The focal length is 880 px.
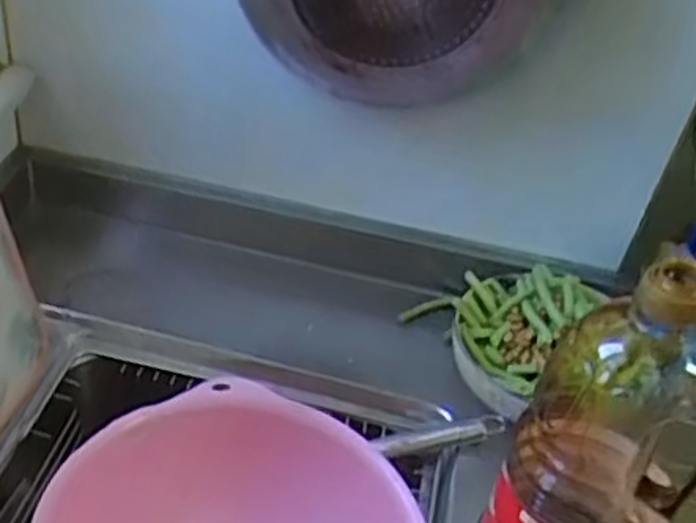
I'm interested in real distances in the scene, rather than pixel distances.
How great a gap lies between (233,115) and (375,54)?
0.552 ft

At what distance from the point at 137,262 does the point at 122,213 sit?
4.9 cm

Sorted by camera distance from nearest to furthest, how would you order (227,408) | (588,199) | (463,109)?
(227,408)
(463,109)
(588,199)

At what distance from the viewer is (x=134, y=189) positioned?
0.820 m

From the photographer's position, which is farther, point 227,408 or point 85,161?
point 85,161

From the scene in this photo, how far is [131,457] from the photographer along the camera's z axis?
588 mm

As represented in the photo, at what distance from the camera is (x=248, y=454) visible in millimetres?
606

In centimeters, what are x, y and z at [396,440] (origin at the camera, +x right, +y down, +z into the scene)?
(3.6, 13.9, 69.4)

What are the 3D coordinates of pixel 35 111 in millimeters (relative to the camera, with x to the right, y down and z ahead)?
(-291, -142, 800)

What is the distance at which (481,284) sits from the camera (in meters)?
0.748

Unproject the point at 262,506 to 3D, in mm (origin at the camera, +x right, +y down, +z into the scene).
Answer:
(-59, 169, 599)

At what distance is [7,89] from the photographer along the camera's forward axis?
30.79 inches

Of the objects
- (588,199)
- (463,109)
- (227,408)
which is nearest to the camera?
(227,408)

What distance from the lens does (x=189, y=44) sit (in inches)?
30.75

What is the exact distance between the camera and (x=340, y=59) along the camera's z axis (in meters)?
0.659

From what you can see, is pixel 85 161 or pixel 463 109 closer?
pixel 463 109

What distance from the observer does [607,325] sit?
50.8cm

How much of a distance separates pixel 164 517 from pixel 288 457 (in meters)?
0.095

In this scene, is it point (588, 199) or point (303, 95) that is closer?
point (303, 95)

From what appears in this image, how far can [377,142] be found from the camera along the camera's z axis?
731mm

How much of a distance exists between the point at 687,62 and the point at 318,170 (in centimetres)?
28.6

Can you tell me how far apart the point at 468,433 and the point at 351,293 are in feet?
0.632

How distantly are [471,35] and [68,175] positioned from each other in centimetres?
39.7
